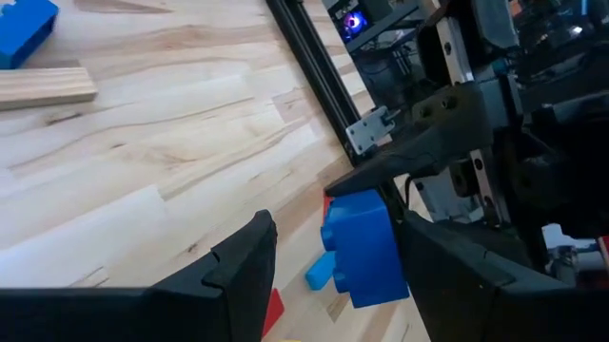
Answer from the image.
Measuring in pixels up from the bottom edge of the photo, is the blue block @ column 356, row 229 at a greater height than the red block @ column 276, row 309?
Yes

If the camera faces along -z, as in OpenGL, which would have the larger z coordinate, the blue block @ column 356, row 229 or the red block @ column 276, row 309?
The blue block

